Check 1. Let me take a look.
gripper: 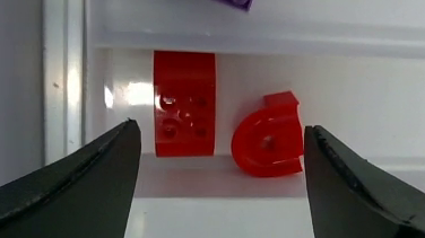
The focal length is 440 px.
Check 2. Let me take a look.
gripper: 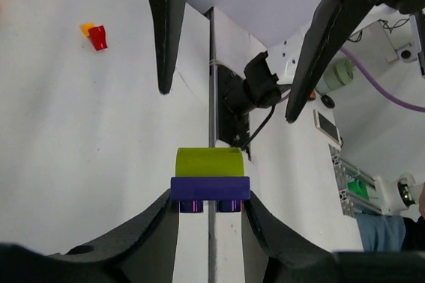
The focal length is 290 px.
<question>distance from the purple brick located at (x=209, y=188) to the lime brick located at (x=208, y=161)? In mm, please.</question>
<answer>18 mm</answer>
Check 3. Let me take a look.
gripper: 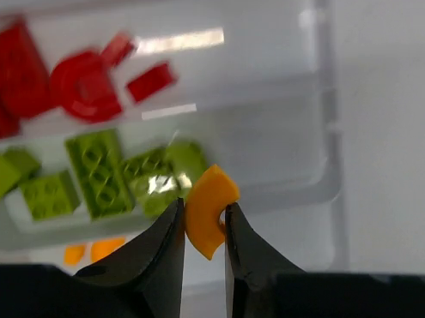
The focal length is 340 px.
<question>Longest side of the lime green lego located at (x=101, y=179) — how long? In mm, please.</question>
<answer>61 mm</answer>
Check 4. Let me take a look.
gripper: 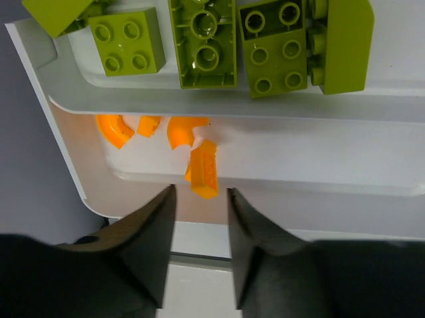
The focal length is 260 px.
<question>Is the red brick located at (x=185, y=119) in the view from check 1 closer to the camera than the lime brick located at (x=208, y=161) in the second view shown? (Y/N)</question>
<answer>N</answer>
